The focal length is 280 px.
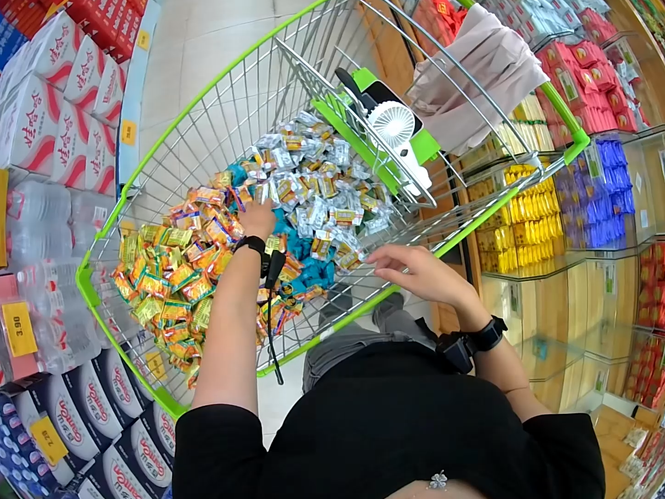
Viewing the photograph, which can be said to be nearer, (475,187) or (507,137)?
(507,137)

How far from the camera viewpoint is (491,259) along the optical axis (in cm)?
69.3

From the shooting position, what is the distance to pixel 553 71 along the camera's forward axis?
469mm

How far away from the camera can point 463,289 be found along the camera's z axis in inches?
12.68

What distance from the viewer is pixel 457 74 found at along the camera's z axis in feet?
1.627

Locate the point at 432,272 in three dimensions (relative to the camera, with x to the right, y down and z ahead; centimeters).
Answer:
(12.4, 3.0, 33.5)

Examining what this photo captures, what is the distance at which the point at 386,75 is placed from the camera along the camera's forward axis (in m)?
1.104

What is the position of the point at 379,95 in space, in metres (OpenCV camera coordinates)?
(0.096, -0.323, 0.526)

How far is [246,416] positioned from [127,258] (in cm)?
51.4

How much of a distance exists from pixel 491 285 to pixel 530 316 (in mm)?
228

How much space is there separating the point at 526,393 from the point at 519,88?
52.1 centimetres

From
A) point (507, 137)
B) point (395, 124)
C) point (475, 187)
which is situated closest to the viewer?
point (395, 124)

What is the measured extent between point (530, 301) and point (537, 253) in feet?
0.689

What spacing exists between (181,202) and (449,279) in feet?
2.031

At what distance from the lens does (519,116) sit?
59.6 cm

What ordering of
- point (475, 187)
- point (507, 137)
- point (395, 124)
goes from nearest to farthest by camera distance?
1. point (395, 124)
2. point (507, 137)
3. point (475, 187)

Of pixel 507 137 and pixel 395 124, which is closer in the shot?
pixel 395 124

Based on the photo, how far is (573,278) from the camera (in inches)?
23.34

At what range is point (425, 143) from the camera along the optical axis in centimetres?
56.2

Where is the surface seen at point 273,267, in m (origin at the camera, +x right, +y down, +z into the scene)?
(-0.105, 0.031, 0.491)

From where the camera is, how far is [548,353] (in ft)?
2.288

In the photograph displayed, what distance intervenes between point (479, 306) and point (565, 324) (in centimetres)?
63.7
